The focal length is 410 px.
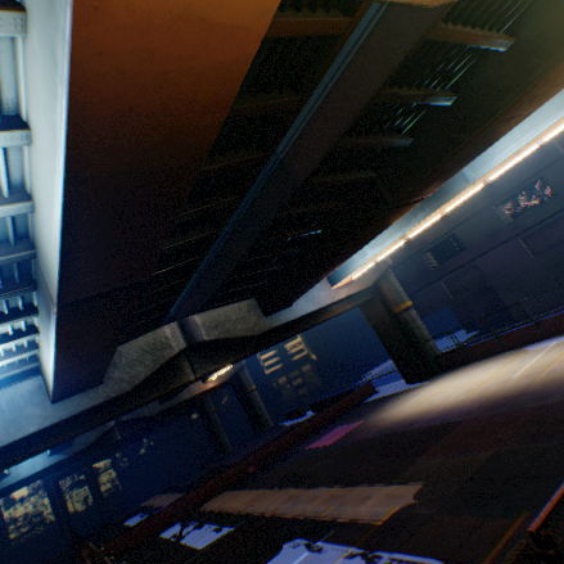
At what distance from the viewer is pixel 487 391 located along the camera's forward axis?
1841 cm

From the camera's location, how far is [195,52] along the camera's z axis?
4146mm

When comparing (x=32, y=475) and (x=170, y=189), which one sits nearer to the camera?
(x=170, y=189)

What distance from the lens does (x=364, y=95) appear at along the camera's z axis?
10267mm

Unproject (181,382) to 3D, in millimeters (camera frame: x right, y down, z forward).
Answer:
(-5170, 5045, 20519)

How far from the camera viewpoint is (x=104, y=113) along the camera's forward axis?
422 centimetres

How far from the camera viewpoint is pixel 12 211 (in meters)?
6.61

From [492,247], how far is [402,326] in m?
11.3

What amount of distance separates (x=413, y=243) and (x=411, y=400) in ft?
62.3

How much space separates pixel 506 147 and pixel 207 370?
54.4ft

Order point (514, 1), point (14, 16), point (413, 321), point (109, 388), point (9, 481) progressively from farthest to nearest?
point (9, 481)
point (413, 321)
point (109, 388)
point (514, 1)
point (14, 16)

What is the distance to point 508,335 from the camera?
79.3 feet

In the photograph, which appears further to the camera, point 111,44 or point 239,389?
point 239,389

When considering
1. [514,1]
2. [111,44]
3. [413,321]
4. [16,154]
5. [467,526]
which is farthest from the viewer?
[413,321]

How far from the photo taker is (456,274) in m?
37.4

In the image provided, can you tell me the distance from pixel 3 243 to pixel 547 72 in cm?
1301

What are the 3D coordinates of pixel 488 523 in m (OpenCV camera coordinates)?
(4.05, 4.80, 8.90)

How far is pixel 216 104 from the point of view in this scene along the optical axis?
5.06 meters

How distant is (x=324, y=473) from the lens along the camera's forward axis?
18.1 m

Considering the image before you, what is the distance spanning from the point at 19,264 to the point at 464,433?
1445cm

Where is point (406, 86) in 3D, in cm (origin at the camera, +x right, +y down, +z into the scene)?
(321, -517, 1113)

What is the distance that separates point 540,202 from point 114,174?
33.0 meters

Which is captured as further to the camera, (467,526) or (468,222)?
(468,222)
